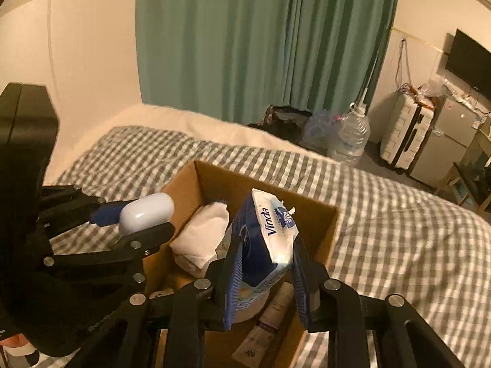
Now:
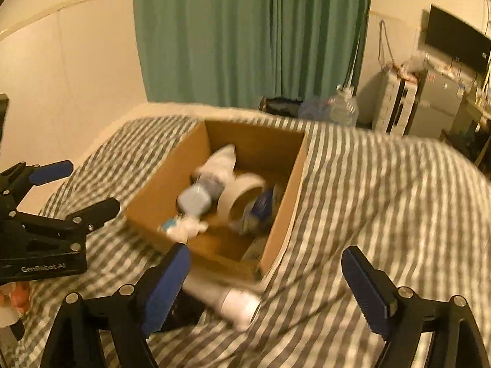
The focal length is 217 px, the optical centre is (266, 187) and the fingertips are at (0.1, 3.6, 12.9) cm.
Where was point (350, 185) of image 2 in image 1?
[377, 272]
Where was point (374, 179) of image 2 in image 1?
[405, 266]
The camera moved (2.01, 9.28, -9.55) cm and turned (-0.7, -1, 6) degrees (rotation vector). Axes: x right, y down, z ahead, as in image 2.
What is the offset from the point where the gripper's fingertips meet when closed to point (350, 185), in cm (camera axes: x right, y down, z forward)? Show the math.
Same point in image 1: (377, 272)
Lens distortion: too large to triangulate
Depth ≈ 33.0 cm
Right of the camera ≈ 13.6 cm
Down from the camera ≈ -0.3 cm
From the fingertips = (right, down, depth) - fingertips = (13.6, -0.3, 33.0) - (0.1, 3.6, 12.9) = (13.5, -3.9, 20.1) cm
Between the fingers? no
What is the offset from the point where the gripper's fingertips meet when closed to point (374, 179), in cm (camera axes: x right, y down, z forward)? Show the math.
Same point in image 1: (405, 266)
Lens distortion: too large to triangulate
Depth ≈ 32.0 cm
Right of the camera ≈ 17.7 cm
Down from the camera ≈ -1.3 cm
From the fingertips = (right, down, depth) - fingertips = (17.7, -1.3, 32.0) - (0.1, 3.6, 12.9) = (17.6, -4.9, 19.1) cm
Between the fingers? no
